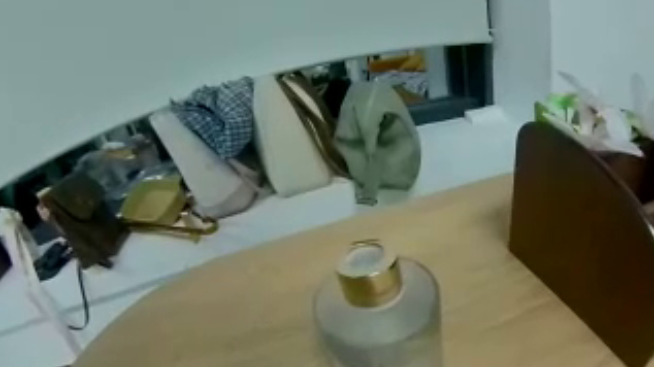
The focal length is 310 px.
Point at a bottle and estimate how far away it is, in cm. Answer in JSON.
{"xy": [378, 332], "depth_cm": 13.4}
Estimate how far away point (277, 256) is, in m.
0.34
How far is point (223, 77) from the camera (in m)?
0.66
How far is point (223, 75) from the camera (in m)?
0.66
